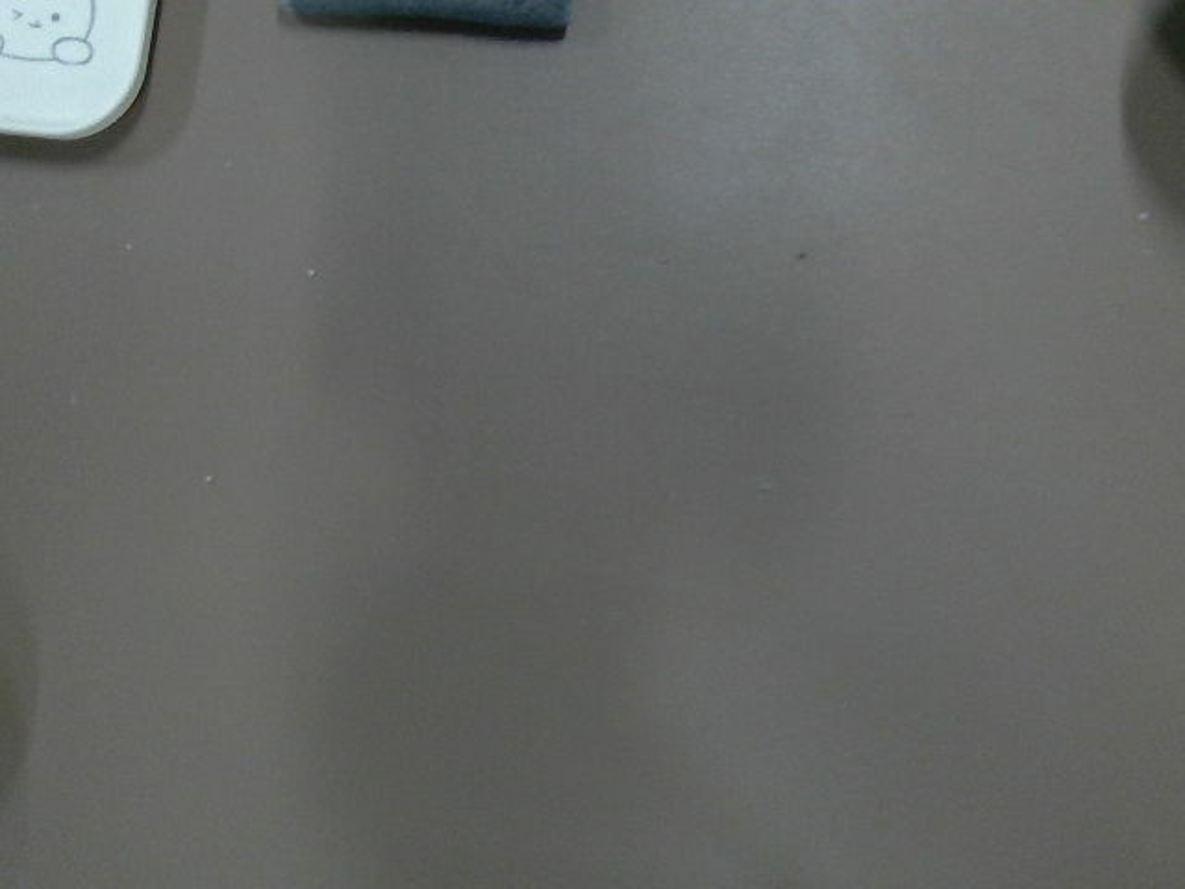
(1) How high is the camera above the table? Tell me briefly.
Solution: The camera is 343mm above the table.
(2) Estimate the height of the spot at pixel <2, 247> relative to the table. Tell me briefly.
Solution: The spot at pixel <2, 247> is 0mm above the table.
